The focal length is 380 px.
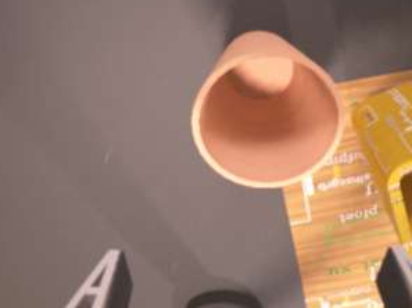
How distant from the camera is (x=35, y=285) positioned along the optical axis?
395 mm

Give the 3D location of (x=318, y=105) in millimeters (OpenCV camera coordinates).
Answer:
(61, -27, 199)

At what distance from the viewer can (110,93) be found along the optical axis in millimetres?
266

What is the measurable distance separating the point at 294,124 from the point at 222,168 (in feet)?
0.193

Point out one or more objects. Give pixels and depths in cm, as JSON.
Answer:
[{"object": "cup", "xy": [266, 113], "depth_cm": 24.3}]

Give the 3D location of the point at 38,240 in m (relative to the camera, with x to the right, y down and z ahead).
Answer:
(-0.172, 0.086, 0.353)

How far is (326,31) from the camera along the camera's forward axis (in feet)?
0.761

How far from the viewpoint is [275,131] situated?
0.741 ft

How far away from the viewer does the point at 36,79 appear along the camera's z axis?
0.263 meters

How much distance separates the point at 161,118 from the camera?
0.275 metres

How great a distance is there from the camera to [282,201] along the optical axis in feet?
1.008

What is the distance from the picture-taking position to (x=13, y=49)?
25.0cm
